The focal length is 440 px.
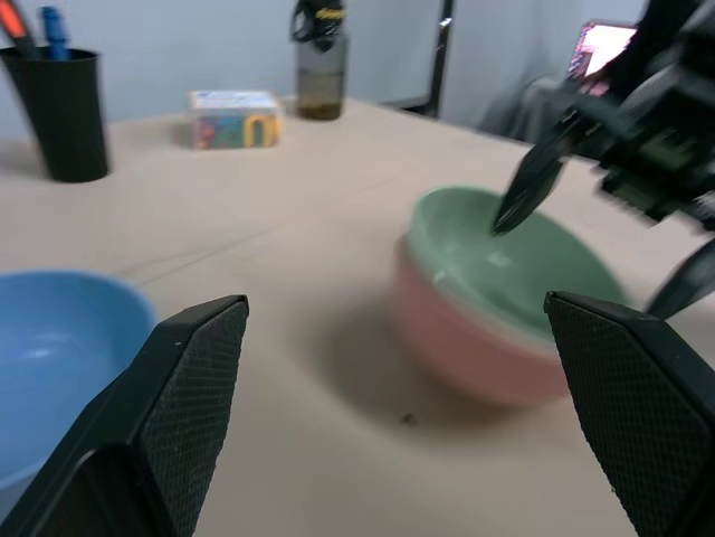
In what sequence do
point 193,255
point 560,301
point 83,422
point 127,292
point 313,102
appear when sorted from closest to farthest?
point 83,422, point 560,301, point 127,292, point 193,255, point 313,102

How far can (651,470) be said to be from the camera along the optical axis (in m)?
0.066

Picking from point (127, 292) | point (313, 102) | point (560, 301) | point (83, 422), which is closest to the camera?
point (83, 422)

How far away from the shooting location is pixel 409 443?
9.15 inches

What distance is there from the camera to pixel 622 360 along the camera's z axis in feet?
0.241

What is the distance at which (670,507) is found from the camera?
0.062 m

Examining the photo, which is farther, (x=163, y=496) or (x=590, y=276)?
(x=590, y=276)

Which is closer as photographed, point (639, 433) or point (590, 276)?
point (639, 433)

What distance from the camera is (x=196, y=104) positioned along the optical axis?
1.890ft

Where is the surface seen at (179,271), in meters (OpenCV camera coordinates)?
(-0.144, -0.001, 0.351)

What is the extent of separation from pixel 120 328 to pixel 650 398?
254 mm

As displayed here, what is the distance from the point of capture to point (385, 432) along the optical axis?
0.237 metres

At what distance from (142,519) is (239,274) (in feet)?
0.992

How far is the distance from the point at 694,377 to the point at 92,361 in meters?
0.273

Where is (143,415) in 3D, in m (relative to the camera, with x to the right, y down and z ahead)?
(-0.028, 0.019, 0.057)

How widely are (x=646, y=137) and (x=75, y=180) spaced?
0.523 metres

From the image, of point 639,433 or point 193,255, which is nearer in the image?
point 639,433

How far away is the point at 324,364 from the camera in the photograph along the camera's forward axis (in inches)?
10.85

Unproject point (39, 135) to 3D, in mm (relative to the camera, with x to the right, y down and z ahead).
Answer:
(-332, -142, 451)

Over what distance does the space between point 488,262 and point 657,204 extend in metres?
0.098

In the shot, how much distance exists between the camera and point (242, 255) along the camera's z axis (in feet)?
1.236

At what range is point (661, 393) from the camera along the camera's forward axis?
0.064m

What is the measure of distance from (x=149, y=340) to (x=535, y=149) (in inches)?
8.68
